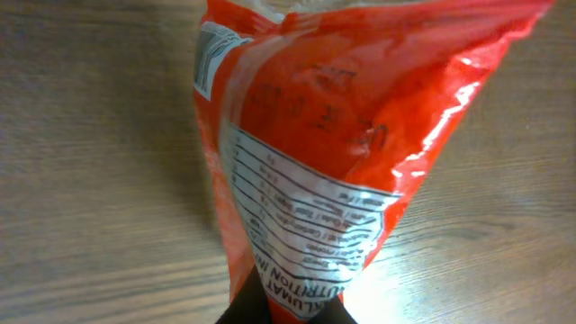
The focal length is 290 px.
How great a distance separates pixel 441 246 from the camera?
9.94 inches

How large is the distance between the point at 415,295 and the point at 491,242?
0.312 ft

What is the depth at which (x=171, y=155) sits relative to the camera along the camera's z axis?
0.542ft

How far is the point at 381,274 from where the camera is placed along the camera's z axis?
0.234 meters

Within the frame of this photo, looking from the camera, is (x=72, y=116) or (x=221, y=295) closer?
(x=72, y=116)

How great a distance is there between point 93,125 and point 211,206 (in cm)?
7.7

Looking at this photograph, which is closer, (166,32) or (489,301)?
(166,32)

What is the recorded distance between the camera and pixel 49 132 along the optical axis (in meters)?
0.144

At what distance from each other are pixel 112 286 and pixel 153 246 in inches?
1.24

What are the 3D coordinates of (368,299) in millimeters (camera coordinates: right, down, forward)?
(67, 111, 234)

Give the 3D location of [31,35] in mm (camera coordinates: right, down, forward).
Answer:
(-119, -59, 135)

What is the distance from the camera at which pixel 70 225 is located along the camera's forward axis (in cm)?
15.4

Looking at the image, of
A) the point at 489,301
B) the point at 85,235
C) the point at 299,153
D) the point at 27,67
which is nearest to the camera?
the point at 299,153

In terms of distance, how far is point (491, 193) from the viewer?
263 millimetres

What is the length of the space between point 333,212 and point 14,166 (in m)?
0.165

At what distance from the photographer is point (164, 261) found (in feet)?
0.571

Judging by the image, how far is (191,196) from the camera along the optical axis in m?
0.173
